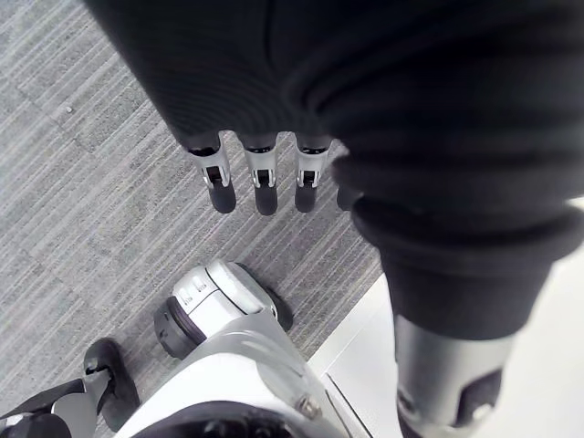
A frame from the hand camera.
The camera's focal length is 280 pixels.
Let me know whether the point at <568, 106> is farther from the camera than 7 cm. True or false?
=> false
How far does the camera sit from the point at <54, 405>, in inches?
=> 13.5 in
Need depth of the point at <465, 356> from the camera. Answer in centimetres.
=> 6.8 cm
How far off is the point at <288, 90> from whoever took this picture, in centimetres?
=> 6.7 cm
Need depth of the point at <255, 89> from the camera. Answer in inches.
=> 2.8 in
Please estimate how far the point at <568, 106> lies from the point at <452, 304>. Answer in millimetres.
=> 42 mm
